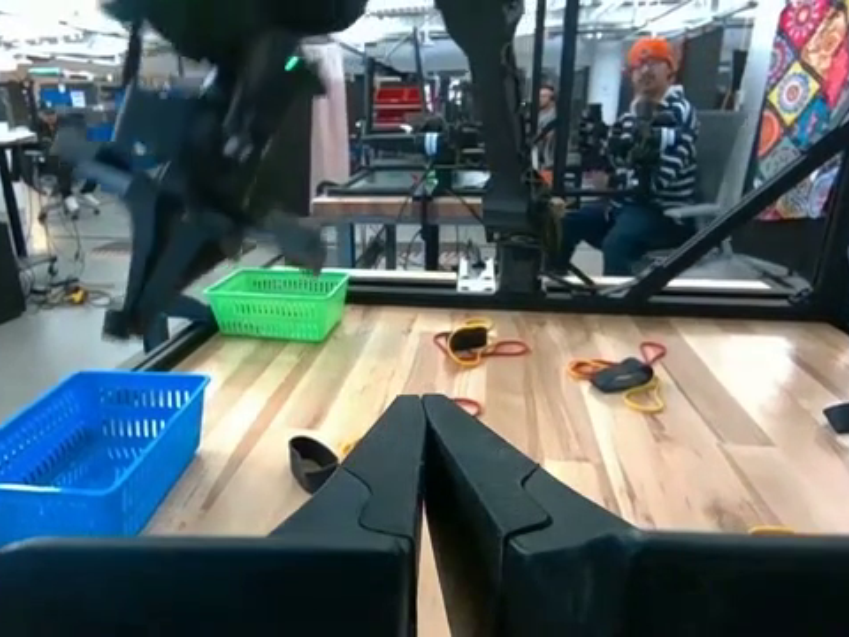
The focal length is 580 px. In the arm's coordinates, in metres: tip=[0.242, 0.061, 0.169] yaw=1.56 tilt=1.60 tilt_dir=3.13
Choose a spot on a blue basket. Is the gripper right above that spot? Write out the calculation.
Blue basket: at (73, 471)
Going straight down, the gripper lands: below the picture
Offset right in the picture ≈ -0.240 m
Offset up in the picture ≈ 0.261 m
Picture right, in the arm's axes = (cos(yaw), sin(yaw)) = (cos(1.56), sin(1.56)) = (0.011, 1.000)
Picture up, in the arm's axes = (-sin(yaw), cos(yaw)) = (-1.000, 0.011)
Move = offset right * picture right + offset up * picture up = -0.240 * (0.011, 1.000) + 0.261 * (-1.000, 0.011) = (-0.264, -0.237) m
New position = tip + move = (0.242, 0.061) + (-0.264, -0.237) = (-0.022, -0.176) m
Length of the move = sqrt((-0.264)^2 + (-0.237)^2) = 0.355 m
Lined up (within 0.02 m)? 0.355 >= 0.02, so no
